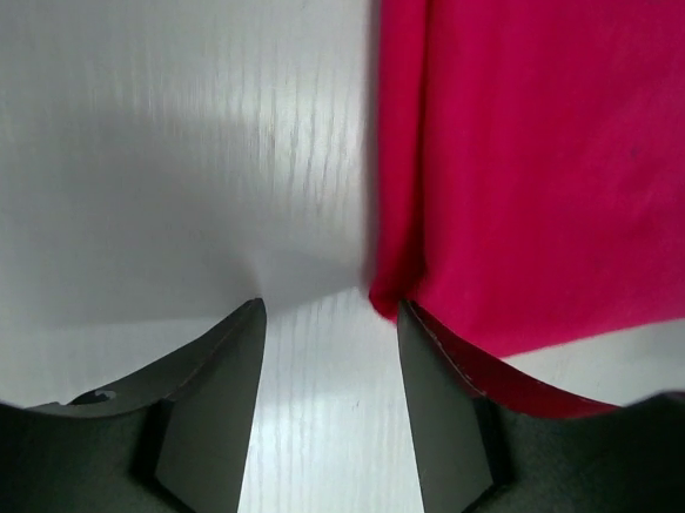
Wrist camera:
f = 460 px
[request] Which object lies further away from the lens, pixel (x=442, y=368) or pixel (x=536, y=325)?
(A) pixel (x=442, y=368) (B) pixel (x=536, y=325)
[reply] B
[request] Depth reading at pixel (x=197, y=66)?
(A) 0.06 metres (B) 0.12 metres (C) 0.03 metres
[reply] B
[request] Depth estimate for pixel (x=199, y=471), please.
(A) 0.04 metres (B) 0.17 metres (C) 0.08 metres (D) 0.02 metres
[reply] C
[request] Estimate depth: pixel (x=222, y=105).
(A) 0.07 metres (B) 0.13 metres
[reply] B
[request] Can you measure pixel (x=199, y=471) to pixel (x=52, y=173)?
(A) 0.05 metres (B) 0.09 metres (C) 0.03 metres (D) 0.16 metres
[reply] B
[request] How far does pixel (x=60, y=351) lie from the point of view of this shot?
(A) 0.07 metres (B) 0.03 metres (C) 0.13 metres
[reply] C
[request] Measure pixel (x=536, y=325) to pixel (x=60, y=351), straight line.
(A) 0.17 metres (B) 0.60 metres (C) 0.26 metres (D) 0.39 metres
[reply] A
